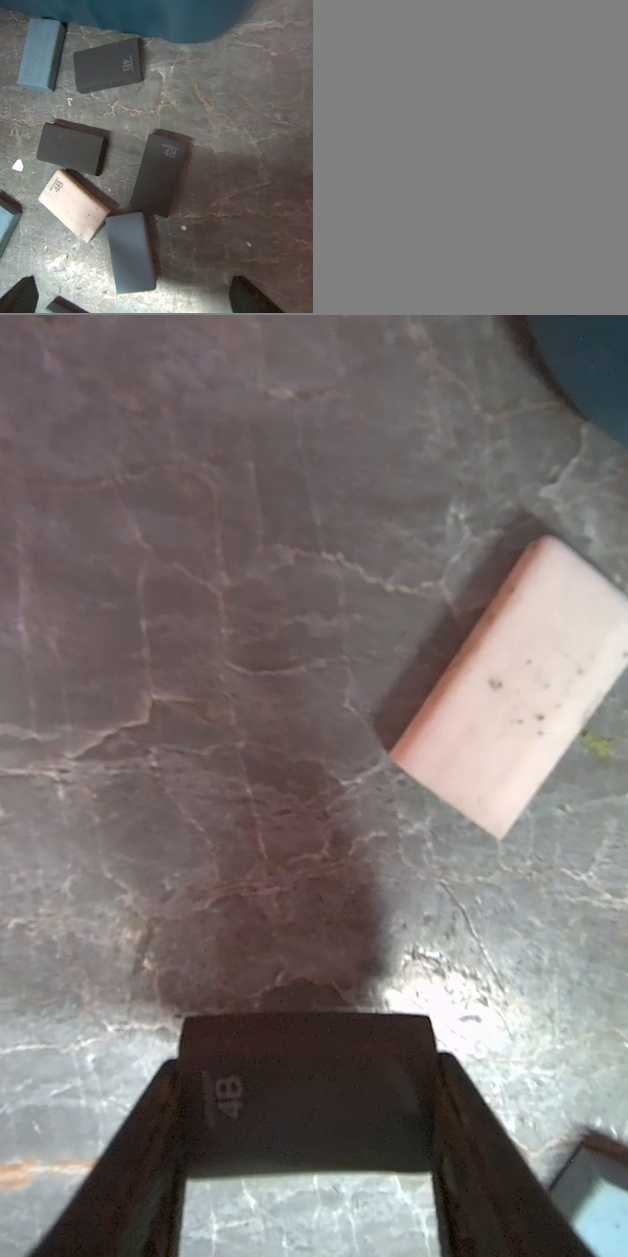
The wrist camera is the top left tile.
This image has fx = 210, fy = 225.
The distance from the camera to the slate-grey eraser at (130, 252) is 13.0 cm.
